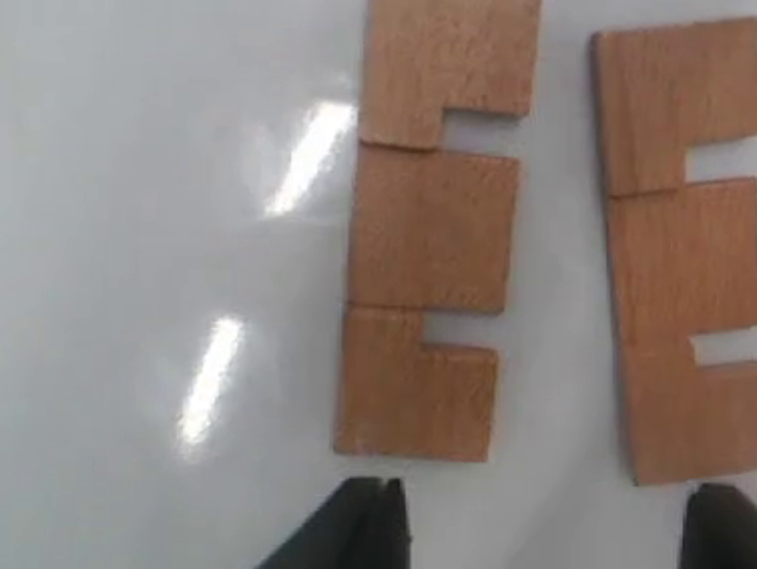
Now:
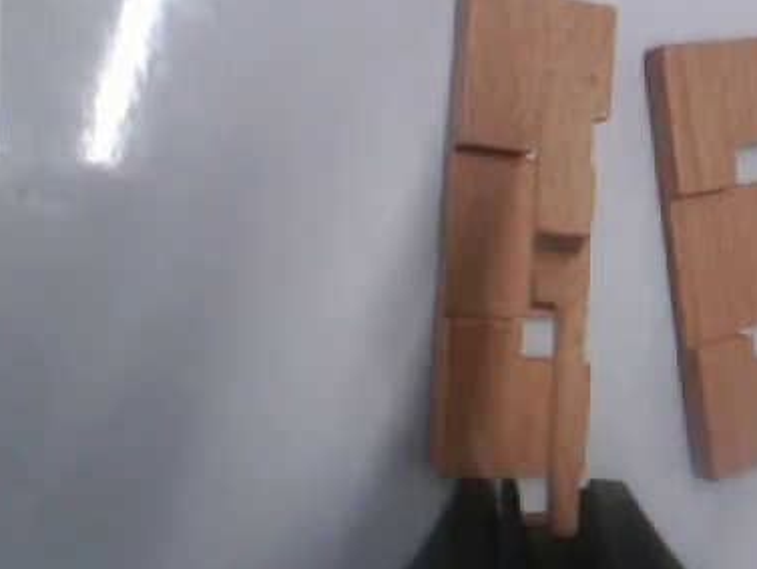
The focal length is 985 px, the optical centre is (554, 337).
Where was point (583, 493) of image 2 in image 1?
on the gripper
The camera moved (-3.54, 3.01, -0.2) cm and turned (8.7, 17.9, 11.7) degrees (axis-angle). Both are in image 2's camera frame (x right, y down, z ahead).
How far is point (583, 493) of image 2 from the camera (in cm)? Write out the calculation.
Same point in image 1: it moves with the camera, so can't triangulate
Depth by eye ≈ 11.3 cm
